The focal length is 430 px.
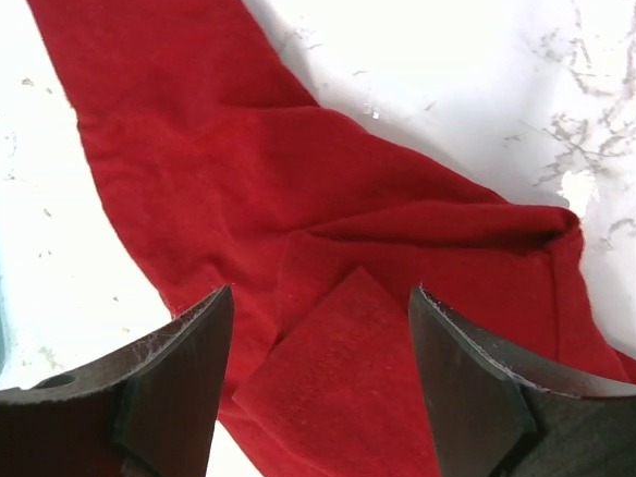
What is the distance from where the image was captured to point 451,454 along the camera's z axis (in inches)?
4.01

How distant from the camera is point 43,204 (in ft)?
1.039

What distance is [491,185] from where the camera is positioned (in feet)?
0.614

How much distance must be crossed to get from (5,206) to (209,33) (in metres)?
0.242

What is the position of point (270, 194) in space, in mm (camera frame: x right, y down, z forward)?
(-22, -21, 202)

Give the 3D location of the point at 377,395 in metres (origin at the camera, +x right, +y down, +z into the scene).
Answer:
(0.025, 0.065, 0.175)

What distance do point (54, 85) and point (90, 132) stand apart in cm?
5.3

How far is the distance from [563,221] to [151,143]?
0.215 meters

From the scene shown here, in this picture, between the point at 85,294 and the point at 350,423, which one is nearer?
the point at 350,423

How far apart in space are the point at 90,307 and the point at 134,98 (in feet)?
0.572

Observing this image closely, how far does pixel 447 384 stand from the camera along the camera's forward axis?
105 mm

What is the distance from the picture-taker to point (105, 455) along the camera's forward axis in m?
0.064

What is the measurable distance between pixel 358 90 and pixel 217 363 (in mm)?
137

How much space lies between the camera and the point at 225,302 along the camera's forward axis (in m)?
0.140

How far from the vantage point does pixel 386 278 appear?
0.570 feet

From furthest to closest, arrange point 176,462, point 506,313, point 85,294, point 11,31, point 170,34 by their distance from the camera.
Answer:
1. point 85,294
2. point 11,31
3. point 170,34
4. point 506,313
5. point 176,462

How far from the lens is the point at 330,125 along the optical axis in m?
0.192

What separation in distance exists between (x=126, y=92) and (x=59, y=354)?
0.817 feet

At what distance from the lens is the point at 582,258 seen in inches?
7.10

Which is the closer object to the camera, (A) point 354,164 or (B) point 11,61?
(A) point 354,164

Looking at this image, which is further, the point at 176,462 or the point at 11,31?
the point at 11,31

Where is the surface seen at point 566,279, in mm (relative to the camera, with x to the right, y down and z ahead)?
(98, 16, 165)

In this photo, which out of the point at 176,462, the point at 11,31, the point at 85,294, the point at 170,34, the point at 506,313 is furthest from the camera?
the point at 85,294
